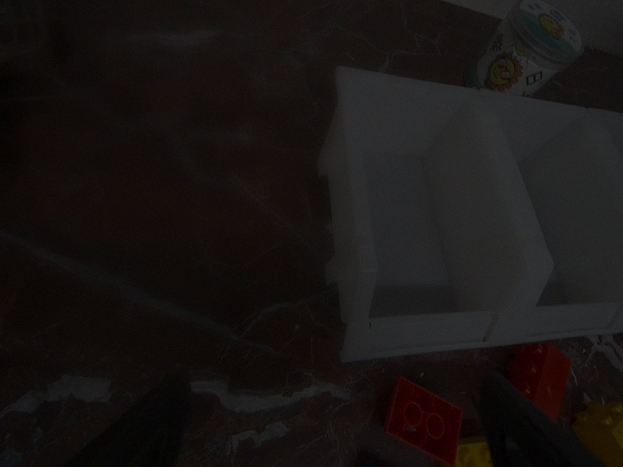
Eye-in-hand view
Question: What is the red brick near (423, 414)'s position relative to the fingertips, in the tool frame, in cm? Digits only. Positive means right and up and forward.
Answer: (+6.0, -10.9, +6.2)

